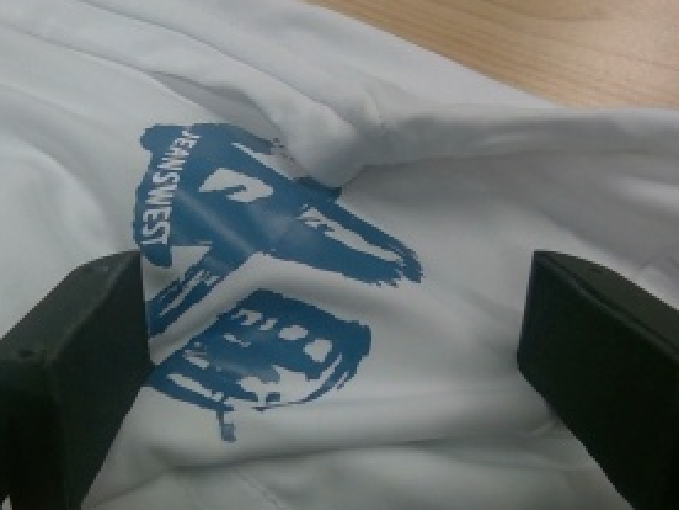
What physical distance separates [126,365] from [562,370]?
0.07 meters

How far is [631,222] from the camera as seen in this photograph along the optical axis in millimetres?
109

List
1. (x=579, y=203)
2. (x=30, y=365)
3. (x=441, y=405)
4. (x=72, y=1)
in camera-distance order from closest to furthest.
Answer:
(x=30, y=365) < (x=441, y=405) < (x=579, y=203) < (x=72, y=1)

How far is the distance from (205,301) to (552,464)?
65 mm

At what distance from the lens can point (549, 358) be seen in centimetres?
8.9

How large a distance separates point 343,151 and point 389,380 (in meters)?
0.05

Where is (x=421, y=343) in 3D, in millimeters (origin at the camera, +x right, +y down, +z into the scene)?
(14, 16, 97)

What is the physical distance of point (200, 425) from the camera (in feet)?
0.28

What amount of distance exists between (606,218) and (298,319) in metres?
0.06

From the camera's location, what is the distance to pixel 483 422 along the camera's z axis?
0.09 metres

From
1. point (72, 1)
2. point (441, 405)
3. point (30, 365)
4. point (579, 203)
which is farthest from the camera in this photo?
point (72, 1)

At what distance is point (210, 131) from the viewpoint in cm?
12.4

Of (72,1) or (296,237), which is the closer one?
(296,237)

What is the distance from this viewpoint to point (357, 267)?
0.336 feet

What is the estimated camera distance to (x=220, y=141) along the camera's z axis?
0.401ft

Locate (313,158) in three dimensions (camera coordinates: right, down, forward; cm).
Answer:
(-0.6, -2.1, 11.5)

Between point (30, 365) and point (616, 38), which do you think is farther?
point (616, 38)

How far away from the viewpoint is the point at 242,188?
0.370 feet

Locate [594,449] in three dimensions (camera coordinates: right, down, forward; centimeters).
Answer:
(3.6, 2.8, 8.0)

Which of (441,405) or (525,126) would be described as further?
(525,126)

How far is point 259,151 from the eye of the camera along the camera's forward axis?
122 millimetres

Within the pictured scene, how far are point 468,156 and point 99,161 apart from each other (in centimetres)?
8.1

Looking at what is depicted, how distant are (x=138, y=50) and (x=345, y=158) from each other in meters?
0.07
